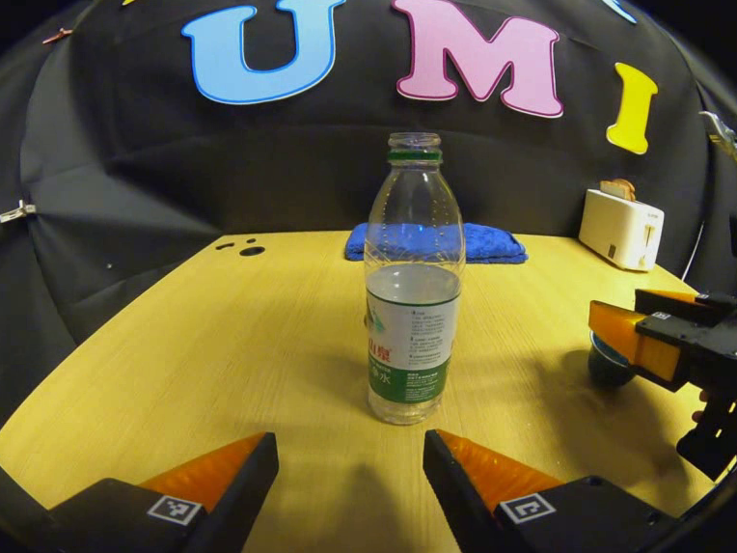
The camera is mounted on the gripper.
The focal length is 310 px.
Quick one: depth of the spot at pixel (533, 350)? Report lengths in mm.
Its depth is about 290 mm.

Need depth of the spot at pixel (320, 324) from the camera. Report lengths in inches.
Around 13.7 in.

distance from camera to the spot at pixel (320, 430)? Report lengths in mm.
Close to 206 mm.

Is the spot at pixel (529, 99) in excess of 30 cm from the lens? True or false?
true

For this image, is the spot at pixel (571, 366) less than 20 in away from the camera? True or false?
true

